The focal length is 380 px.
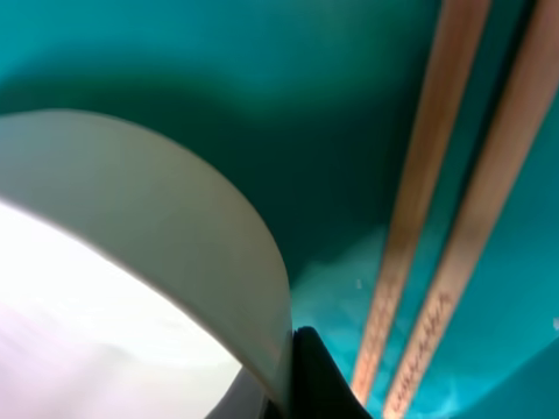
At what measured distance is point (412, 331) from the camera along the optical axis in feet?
0.36

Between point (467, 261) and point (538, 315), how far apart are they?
0.093 ft

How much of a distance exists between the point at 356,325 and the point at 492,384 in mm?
48

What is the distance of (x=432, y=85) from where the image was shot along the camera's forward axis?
0.07 metres

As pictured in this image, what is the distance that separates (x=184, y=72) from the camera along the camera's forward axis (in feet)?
0.27

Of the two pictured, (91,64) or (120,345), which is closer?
(91,64)

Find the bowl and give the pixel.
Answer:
[94, 256]

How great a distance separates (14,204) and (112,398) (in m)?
0.10

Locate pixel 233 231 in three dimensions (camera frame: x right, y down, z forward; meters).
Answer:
(-0.010, 0.005, 0.081)

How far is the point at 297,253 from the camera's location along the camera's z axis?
0.344 feet

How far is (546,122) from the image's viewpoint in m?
0.07

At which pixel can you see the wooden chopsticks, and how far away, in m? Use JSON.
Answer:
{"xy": [468, 235], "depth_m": 0.083}

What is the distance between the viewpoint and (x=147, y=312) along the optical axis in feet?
0.40

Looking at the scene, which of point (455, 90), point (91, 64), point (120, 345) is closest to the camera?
point (455, 90)

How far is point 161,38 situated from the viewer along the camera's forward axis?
79 millimetres

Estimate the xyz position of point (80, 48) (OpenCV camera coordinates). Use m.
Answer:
(-0.045, -0.036, 0.086)

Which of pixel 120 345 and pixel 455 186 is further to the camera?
pixel 120 345

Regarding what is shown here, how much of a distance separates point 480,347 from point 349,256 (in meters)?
0.05

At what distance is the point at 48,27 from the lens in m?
0.09
